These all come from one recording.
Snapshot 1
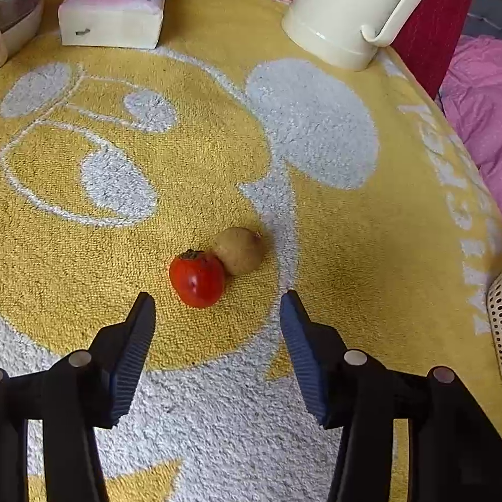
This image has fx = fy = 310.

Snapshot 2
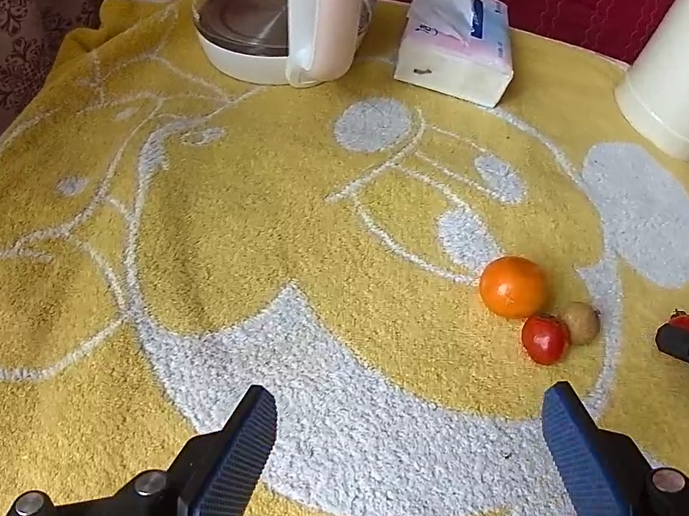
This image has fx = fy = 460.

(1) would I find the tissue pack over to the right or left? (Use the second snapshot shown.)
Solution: right
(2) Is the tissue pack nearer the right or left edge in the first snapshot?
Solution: left
